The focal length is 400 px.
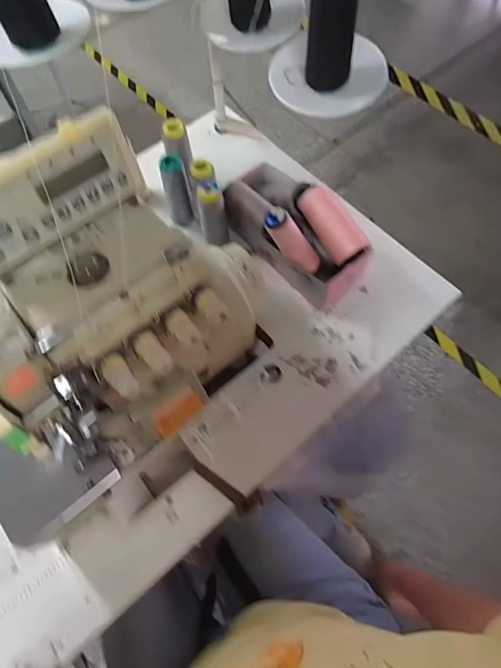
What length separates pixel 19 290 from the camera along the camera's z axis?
1.114 feet

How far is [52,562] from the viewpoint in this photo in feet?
1.448

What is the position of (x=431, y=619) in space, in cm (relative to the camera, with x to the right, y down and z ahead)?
(23.1, 36.3, 51.8)

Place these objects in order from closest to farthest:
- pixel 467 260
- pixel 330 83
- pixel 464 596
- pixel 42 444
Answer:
1. pixel 42 444
2. pixel 330 83
3. pixel 464 596
4. pixel 467 260

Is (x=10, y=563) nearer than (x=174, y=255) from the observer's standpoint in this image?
No

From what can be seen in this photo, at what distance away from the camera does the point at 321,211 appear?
0.513 meters

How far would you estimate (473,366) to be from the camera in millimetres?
1334

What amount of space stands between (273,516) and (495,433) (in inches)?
35.89

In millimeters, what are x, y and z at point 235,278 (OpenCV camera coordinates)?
(-17, -65, 465)

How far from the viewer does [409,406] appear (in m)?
1.328

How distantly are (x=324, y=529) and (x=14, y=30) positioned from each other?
0.969m

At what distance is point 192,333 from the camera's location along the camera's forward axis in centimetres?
35.1

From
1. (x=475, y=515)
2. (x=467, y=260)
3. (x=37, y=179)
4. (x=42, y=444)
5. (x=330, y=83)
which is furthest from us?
(x=467, y=260)

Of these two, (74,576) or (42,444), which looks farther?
(74,576)

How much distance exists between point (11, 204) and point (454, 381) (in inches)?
51.19

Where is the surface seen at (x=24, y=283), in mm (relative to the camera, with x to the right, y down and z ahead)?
(-195, -43, 342)

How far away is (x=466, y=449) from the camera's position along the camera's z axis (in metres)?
1.267

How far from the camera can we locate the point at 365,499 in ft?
3.841

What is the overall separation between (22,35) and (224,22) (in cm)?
22.8

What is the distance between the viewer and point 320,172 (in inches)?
74.36

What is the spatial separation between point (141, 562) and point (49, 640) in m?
0.111

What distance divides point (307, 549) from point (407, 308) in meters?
0.406

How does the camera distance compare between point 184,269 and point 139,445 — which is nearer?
point 184,269
